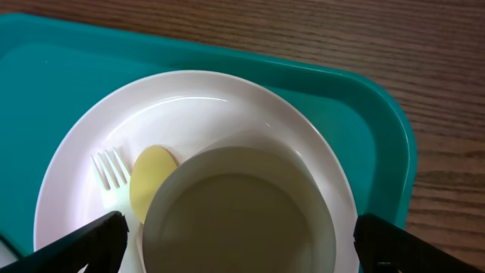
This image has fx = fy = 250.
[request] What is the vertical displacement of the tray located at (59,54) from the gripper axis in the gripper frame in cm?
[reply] 5.2 cm up
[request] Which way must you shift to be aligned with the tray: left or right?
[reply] left
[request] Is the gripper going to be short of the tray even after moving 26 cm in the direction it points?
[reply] nope
